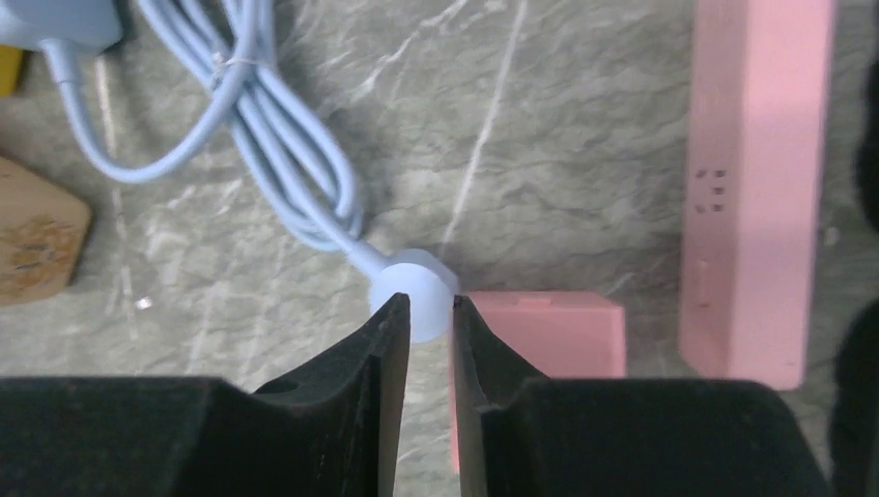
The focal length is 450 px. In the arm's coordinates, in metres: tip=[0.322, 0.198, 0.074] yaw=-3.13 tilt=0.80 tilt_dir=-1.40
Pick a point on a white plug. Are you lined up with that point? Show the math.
White plug: pixel (95, 23)
Where the gripper would land if lowered vertically: (444, 288)
Error right in the image ~ -0.166 m
Error up in the image ~ 0.118 m
Image right, in the arm's axes = (cos(yaw), sin(yaw)) = (cos(-3.13), sin(-3.13)) = (-1.000, -0.012)
Image up, in the arm's axes = (-sin(yaw), cos(yaw)) = (0.012, -1.000)
Move = error right * image right + error up * image up = -0.166 * (-1.000, -0.012) + 0.118 * (0.012, -1.000) = (0.167, -0.116) m
New position = tip + move = (0.322, 0.198) + (0.167, -0.116) = (0.489, 0.082) m
Distance to move = sqrt(0.167**2 + (-0.116)**2) = 0.203 m
Lined up (within 0.02 m)? 0.203 >= 0.02, so no
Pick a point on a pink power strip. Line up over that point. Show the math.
Pink power strip: pixel (761, 59)
Where the gripper would land if lowered vertically: (444, 288)
Error right in the image ~ 0.108 m
Error up in the image ~ 0.081 m
Image right, in the arm's axes = (cos(yaw), sin(yaw)) = (cos(-3.13), sin(-3.13)) = (-1.000, -0.012)
Image up, in the arm's axes = (-sin(yaw), cos(yaw)) = (0.012, -1.000)
Move = error right * image right + error up * image up = 0.108 * (-1.000, -0.012) + 0.081 * (0.012, -1.000) = (-0.107, -0.082) m
New position = tip + move = (0.322, 0.198) + (-0.107, -0.082) = (0.215, 0.116) m
Distance to move = sqrt((-0.107)**2 + (-0.082)**2) = 0.135 m
Lined up to begin with (within 0.02 m)? 0.135 >= 0.02, so no
